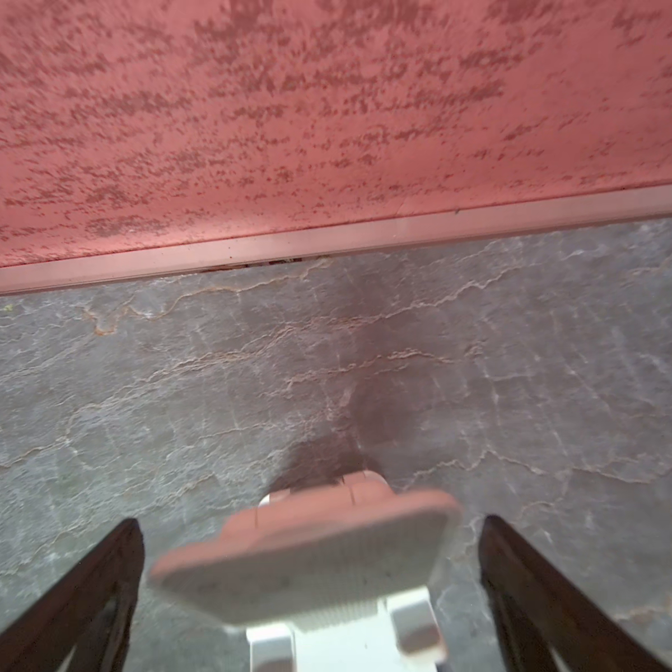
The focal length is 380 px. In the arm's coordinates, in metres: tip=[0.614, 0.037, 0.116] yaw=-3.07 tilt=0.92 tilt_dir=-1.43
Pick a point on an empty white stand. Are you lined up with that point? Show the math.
Empty white stand: at (315, 559)
Where the gripper would land if lowered straight down: (306, 544)
Gap right in the picture ≈ 0.004 m
Gap up in the picture ≈ -0.002 m
Picture right, in the arm's axes = (cos(yaw), sin(yaw)) = (cos(-3.07), sin(-3.07)) = (-0.997, -0.072)
Picture up, in the arm's axes = (-sin(yaw), cos(yaw)) = (0.072, -0.997)
Move = gap right * picture right + gap up * picture up = 0.004 * (-0.997, -0.072) + (-0.002) * (0.072, -0.997) = (-0.004, 0.002) m
Target = tip + move = (0.614, 0.037) + (-0.004, 0.002) = (0.610, 0.039) m
Length of the move = sqrt((-0.004)^2 + 0.002^2) = 0.004 m
Lined up (within 0.02 m)? 0.004 < 0.02, so yes
